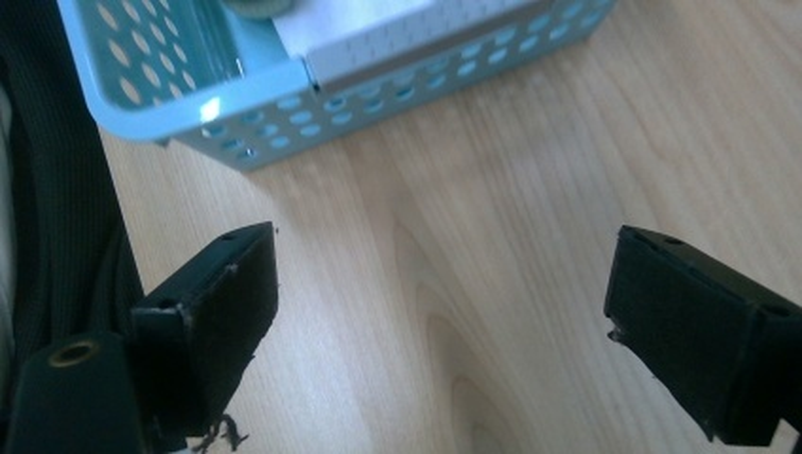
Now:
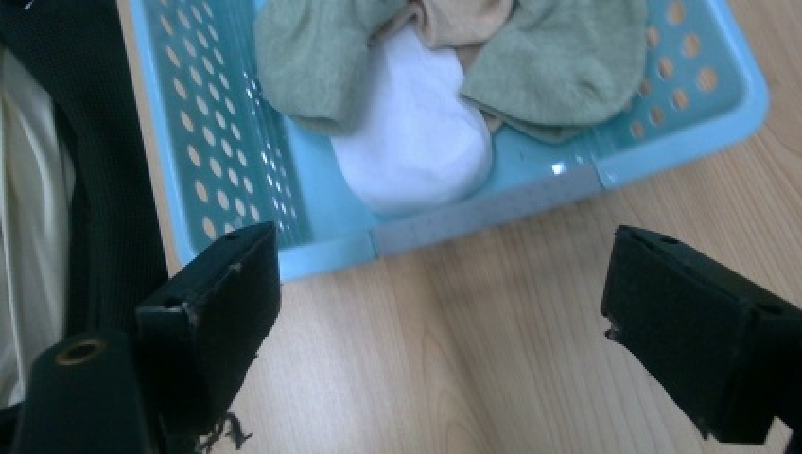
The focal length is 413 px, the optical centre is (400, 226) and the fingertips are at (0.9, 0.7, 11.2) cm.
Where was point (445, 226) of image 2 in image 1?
[386, 42]
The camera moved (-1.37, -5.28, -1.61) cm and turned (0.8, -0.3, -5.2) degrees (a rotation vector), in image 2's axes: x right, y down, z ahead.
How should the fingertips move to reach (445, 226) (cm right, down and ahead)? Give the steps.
Same point in image 1: (386, 42)
Lens distortion: small
With the camera's turn undone = (386, 42) rotated by (-0.8, 0.3, 5.2) degrees = (405, 48)
Parallax in y = 48 − 226 = -178 px
Pixels from centre = 48 − 226 = -178 px
Depth = (focal length × move down − pixels from centre × move ahead) / parallax = (413 × (-5.28) − (-178) × (-1.61)) / (-178) = (-2180.64 − 286.58) / (-178) = -2467.22 / (-178) = 13.9 cm
Right of the camera = (x − centre x) × depth / focal length = (445 − 400) × 13.9 / 413 = 1.5 cm
Down from the camera = (y − centre y) × depth / focal length = (226 − 226) × 13.9 / 413 = 0.0 cm
Offset = (right, down, depth) − fingertips = (1.5, 0.0, 13.9) − (0.9, 0.7, 11.2) = (0.6, -0.7, 2.7) cm
Would closing now pinch that exact spot? no
